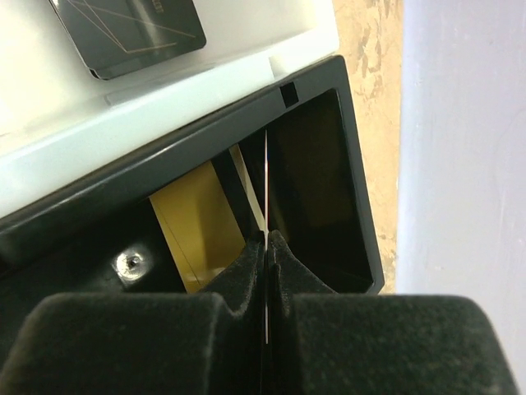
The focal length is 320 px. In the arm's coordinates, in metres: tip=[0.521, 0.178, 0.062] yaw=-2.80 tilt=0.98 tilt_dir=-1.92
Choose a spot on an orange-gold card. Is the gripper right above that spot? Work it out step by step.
Orange-gold card: at (193, 226)
Spot straight below the gripper: (217, 221)
Gap right in the image ≈ -0.015 m
Gap up in the image ≈ 0.000 m
Image right, in the arm's axes = (cos(yaw), sin(yaw)) = (cos(-2.80), sin(-2.80)) = (-0.942, -0.335)
Image up, in the arm's axes = (-sin(yaw), cos(yaw)) = (0.335, -0.942)
Move = gap right × image right + gap up × image up = -0.015 × (-0.942, -0.335) + 0.000 × (0.335, -0.942) = (0.014, 0.005) m
Target = tip + move = (0.521, 0.178) + (0.014, 0.005) = (0.535, 0.183) m
Length of the move = √(0.014² + 0.005²) = 0.015 m
Lined up (within 0.02 m)? 0.015 < 0.02, so yes
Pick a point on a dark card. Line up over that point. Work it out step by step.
Dark card: at (131, 25)
Spot straight below the gripper: (217, 221)
Gap right in the image ≈ -0.040 m
Gap up in the image ≈ 0.091 m
Image right, in the arm's axes = (cos(yaw), sin(yaw)) = (cos(-2.80), sin(-2.80)) = (-0.942, -0.335)
Image up, in the arm's axes = (-sin(yaw), cos(yaw)) = (0.335, -0.942)
Move = gap right × image right + gap up × image up = -0.040 × (-0.942, -0.335) + 0.091 × (0.335, -0.942) = (0.068, -0.072) m
Target = tip + move = (0.521, 0.178) + (0.068, -0.072) = (0.589, 0.106) m
Length of the move = √(0.068² + (-0.072)²) = 0.099 m
Lined up before the move (within 0.02 m)? 0.099 ≥ 0.02, so no
